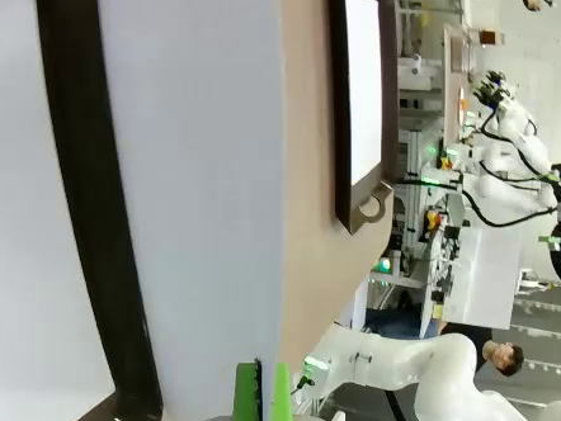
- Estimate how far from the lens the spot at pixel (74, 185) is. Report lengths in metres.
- 0.259 m.
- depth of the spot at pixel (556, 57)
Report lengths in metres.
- 4.252 m.
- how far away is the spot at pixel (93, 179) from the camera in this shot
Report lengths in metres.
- 0.260 m.
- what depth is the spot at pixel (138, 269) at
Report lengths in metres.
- 0.282 m.
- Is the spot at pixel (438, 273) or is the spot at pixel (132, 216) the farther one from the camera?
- The spot at pixel (438, 273).
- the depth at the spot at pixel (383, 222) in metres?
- 0.977 m.
